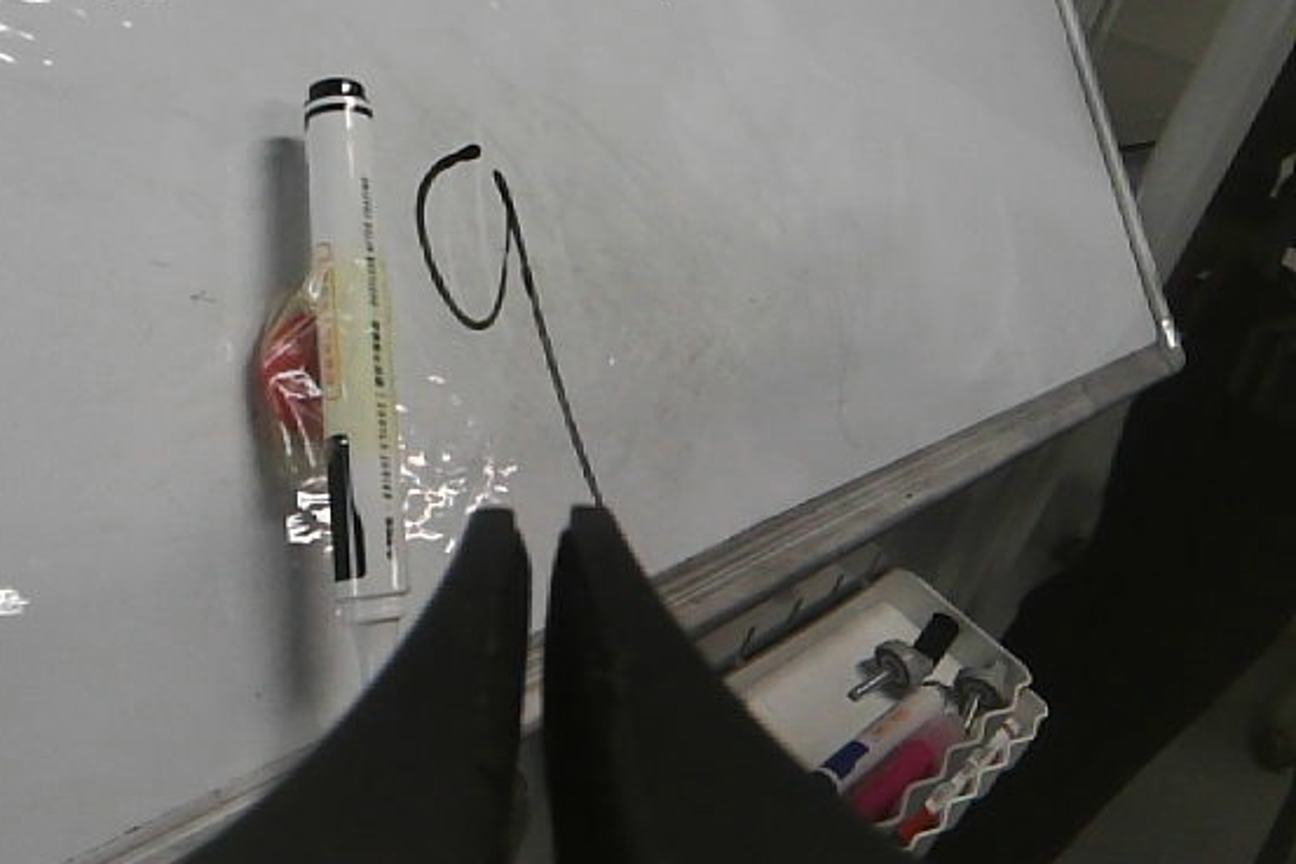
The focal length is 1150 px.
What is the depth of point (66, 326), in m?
0.23
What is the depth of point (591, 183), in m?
0.35
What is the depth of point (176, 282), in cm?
24.4
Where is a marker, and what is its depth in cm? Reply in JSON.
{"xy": [350, 296], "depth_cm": 24.6}
